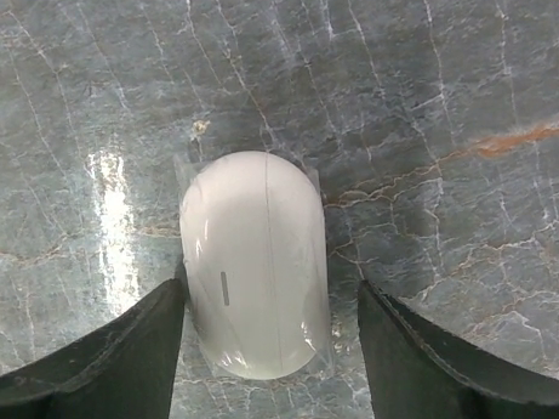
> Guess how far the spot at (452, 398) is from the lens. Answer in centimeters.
Roughly 6.9 centimeters from the viewpoint.
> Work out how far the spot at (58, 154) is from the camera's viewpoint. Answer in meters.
Somewhere near 0.141 meters.
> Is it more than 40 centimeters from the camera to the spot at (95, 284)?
no
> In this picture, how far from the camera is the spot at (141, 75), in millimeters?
Around 135 millimeters.
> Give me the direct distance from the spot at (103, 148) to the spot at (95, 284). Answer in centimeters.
Estimated: 4.4 centimeters.
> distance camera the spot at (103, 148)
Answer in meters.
That's 0.140 meters.
